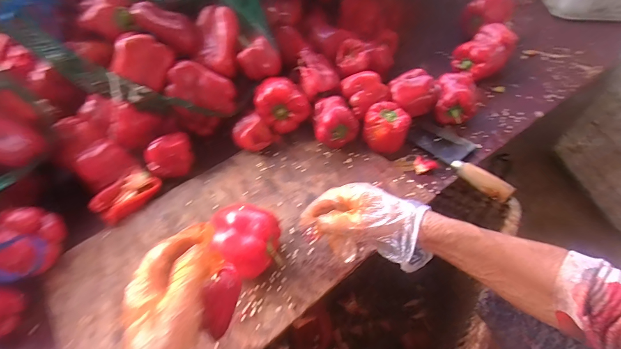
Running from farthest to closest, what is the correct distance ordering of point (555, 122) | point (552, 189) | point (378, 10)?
point (555, 122), point (552, 189), point (378, 10)

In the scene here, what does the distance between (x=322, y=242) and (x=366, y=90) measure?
0.290m

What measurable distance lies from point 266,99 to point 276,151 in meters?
0.097

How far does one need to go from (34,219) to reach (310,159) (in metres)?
0.432

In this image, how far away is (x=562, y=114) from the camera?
1.014 m

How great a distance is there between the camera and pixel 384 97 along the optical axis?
1.927ft

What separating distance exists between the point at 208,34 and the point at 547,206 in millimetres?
1024

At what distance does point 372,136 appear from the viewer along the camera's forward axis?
549 millimetres

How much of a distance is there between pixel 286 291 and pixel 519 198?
87.6 cm

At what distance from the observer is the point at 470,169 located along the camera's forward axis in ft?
1.696

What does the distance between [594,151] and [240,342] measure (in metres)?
1.043

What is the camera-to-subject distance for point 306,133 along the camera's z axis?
0.620 metres

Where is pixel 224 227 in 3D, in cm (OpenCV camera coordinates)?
(-11.3, 7.0, 40.8)

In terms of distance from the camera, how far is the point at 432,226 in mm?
335

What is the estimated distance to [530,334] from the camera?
35.7cm

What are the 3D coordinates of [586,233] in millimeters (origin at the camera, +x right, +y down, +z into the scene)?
(783, 167, 873)

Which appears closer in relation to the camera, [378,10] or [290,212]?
[290,212]

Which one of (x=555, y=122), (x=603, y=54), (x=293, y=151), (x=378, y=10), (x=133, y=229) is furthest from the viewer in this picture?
(x=555, y=122)

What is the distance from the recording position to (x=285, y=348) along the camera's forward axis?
486 millimetres

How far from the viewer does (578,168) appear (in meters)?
0.964

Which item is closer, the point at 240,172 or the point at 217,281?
the point at 217,281

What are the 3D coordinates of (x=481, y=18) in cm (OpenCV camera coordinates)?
(43.3, -39.5, 77.8)

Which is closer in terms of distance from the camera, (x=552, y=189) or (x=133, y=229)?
(x=133, y=229)
